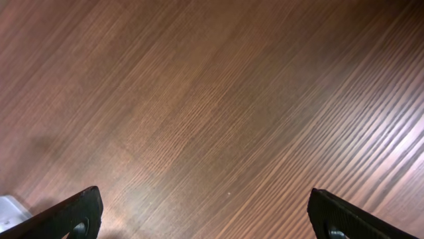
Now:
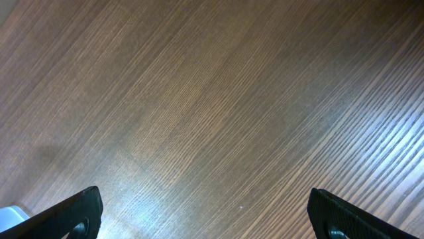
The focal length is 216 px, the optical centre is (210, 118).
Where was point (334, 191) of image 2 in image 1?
[316, 177]
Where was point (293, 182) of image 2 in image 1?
[278, 169]
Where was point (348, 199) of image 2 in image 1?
[329, 184]
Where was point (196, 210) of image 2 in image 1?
[186, 197]
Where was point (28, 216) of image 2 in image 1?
[21, 205]
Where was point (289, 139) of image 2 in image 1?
[274, 129]
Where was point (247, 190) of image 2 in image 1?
[235, 177]
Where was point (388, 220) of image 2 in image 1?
[366, 204]
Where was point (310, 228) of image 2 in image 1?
[294, 212]
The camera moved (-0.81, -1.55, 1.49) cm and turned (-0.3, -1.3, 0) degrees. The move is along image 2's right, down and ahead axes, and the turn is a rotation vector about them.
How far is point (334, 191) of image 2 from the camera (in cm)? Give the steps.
Same point in image 1: (316, 177)
Lens distortion: small
Without the rotation = (316, 177) rotated by (0.3, 1.3, 0) degrees = (322, 176)
Parallax in y = 176 - 191 = -15 px
Pixels from centre = 176 - 118 = 58 px
Depth = (focal length · move down - pixels from centre · move ahead) / parallax = (216 · (-1.55) - 58 · 1.49) / (-15) = (-334.8 - 86.42) / (-15) = -421.22 / (-15) = 28.1 cm
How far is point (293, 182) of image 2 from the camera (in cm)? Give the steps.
Same point in image 1: (278, 169)
Lens distortion: small
Without the rotation = (278, 169) rotated by (0.3, 1.3, 0) degrees = (283, 168)
Parallax in y = 168 - 182 = -14 px
Pixels from centre = 168 - 118 = 50 px
Depth = (focal length · move down - pixels from centre · move ahead) / parallax = (216 · (-1.55) - 50 · 1.49) / (-14) = (-334.8 - 74.5) / (-14) = -409.3 / (-14) = 29.2 cm
